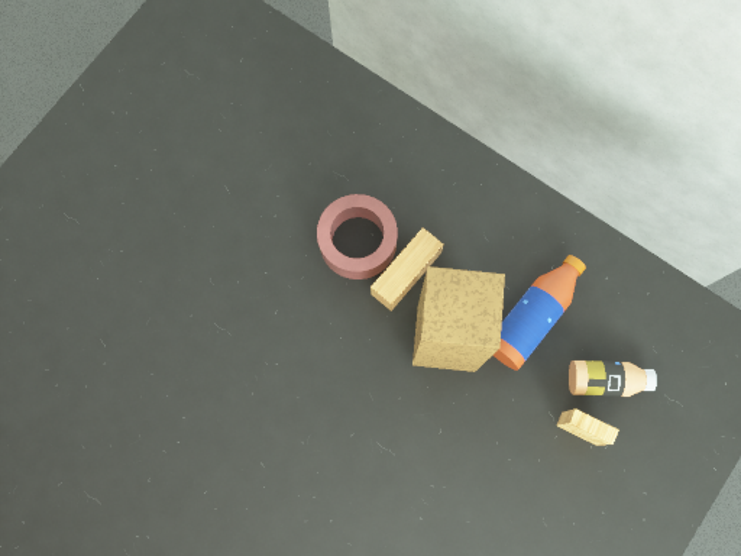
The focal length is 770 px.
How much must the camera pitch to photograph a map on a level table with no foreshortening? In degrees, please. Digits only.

13

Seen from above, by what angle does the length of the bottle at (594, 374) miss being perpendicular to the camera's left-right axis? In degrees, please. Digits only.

85

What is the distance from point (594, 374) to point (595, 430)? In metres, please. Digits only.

0.083

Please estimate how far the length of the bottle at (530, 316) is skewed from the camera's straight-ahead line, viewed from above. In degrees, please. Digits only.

43

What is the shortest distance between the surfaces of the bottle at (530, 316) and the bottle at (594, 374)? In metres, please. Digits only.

0.050

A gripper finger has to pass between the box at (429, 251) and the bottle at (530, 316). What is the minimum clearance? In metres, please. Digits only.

0.131

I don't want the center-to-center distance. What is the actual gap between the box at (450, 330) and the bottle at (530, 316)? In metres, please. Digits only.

0.008

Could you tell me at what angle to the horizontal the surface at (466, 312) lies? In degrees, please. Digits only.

0

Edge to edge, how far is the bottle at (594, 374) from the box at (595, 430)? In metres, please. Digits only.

0.025

